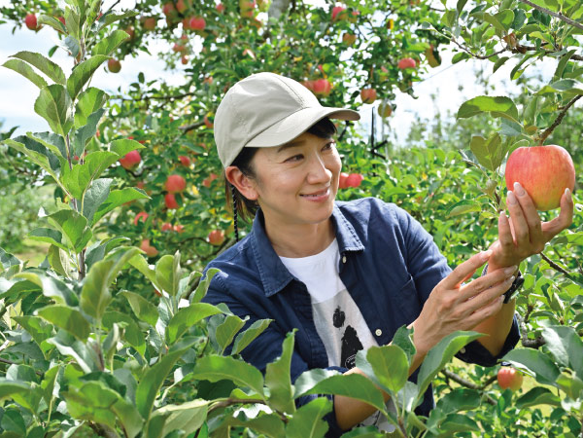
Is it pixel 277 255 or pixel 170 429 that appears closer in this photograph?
pixel 170 429

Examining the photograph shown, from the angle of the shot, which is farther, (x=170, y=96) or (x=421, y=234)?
(x=170, y=96)

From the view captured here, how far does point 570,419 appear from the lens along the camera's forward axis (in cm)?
119

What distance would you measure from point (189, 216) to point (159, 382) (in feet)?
7.74

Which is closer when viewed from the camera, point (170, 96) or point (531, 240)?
point (531, 240)

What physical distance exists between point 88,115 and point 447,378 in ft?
5.77

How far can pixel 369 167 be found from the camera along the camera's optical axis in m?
2.88

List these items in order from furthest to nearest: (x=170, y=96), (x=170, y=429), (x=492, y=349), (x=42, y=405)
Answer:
(x=170, y=96) > (x=492, y=349) > (x=42, y=405) > (x=170, y=429)

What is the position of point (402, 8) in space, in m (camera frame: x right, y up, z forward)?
(0.62, 1.18, 3.21)

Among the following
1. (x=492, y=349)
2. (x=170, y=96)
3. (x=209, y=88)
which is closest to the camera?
(x=492, y=349)

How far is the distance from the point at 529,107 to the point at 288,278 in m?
0.83

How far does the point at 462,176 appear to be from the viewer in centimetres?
244

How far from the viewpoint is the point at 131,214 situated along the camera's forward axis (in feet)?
11.8

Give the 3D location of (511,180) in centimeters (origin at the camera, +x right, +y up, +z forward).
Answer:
(41, 7, 106)

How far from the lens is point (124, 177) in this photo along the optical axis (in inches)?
116

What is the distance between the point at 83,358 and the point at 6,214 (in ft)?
36.3

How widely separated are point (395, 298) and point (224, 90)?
1.71m

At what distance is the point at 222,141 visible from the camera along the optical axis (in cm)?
162

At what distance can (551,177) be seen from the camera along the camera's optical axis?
973 millimetres

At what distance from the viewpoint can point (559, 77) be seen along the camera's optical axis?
36.7 inches

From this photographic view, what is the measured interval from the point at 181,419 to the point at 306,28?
2.77 m

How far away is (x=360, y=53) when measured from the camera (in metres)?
3.33

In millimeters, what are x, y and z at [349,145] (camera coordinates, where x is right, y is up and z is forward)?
(305, 386, 3040)
